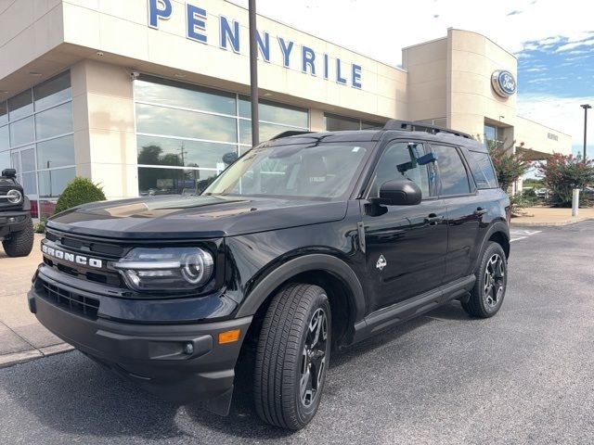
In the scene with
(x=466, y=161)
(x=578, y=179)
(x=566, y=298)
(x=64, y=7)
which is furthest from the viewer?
(x=578, y=179)

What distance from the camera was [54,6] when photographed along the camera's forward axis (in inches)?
438

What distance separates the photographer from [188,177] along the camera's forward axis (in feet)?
47.7

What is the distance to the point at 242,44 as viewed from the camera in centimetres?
1483

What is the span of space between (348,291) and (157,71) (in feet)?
40.4

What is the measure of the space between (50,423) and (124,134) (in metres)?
11.3

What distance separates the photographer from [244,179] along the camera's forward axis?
394 cm

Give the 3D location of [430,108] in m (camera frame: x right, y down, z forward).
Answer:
(6.59, -5.63, 23.23)

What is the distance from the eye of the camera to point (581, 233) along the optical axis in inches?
536

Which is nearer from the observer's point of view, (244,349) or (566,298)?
(244,349)

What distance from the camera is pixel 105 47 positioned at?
11602 mm

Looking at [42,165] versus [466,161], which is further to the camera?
[42,165]

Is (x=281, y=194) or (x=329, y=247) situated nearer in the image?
(x=329, y=247)

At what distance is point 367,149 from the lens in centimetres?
352

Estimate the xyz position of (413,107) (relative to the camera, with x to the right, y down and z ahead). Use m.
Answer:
(5.84, -5.79, 23.53)

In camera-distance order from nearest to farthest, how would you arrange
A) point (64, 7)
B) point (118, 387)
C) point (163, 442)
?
point (163, 442), point (118, 387), point (64, 7)

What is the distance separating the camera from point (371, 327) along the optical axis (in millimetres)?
3197

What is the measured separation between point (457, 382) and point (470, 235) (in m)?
1.54

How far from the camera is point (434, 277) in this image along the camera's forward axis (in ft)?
12.8

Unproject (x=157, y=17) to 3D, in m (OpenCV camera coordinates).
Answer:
(-3.74, -5.51, 12.58)

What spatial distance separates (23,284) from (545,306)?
6572mm

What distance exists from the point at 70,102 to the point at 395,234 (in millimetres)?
12489

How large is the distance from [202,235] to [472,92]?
23507 millimetres
